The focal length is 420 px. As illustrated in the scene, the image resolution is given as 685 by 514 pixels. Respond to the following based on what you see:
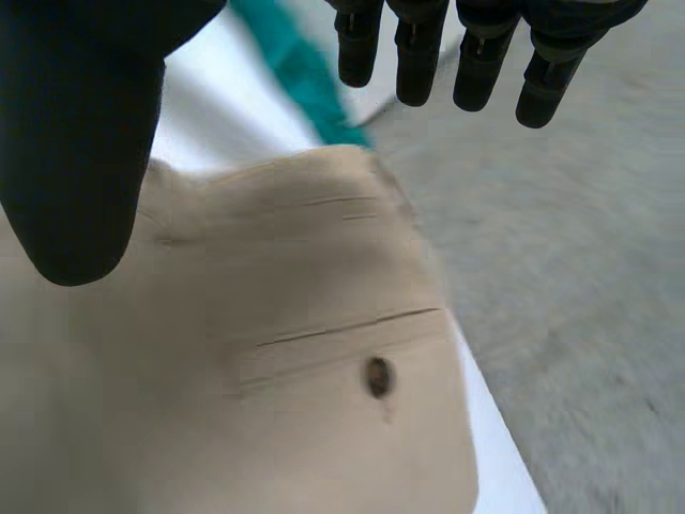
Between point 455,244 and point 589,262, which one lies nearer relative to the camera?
point 589,262

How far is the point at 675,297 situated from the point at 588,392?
0.156m

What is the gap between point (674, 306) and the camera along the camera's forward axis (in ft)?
1.650

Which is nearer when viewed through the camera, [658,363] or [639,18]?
[658,363]

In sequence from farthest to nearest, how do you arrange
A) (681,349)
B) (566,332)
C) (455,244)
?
(455,244) → (566,332) → (681,349)

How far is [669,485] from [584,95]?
539 mm

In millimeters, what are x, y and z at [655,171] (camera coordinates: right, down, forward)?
(426, -110, 562)

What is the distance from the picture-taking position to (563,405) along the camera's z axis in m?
0.542

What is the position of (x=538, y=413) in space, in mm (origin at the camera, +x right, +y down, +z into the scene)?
(266, 213, 556)

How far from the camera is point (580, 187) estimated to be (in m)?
0.615

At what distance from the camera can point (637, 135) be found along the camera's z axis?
23.24 inches

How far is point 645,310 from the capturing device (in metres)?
0.520

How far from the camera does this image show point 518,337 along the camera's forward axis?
603mm

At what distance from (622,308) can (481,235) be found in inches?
8.90

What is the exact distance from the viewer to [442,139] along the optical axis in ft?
2.635

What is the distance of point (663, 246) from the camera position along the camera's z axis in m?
0.530

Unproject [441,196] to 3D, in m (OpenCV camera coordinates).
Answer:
(0.186, -0.103, 0.762)

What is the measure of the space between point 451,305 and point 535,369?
0.157 metres

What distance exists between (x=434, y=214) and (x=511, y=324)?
24.1cm

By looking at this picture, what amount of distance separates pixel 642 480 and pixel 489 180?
1.502 ft

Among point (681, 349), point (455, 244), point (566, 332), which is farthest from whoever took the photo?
point (455, 244)

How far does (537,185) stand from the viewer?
0.657 metres
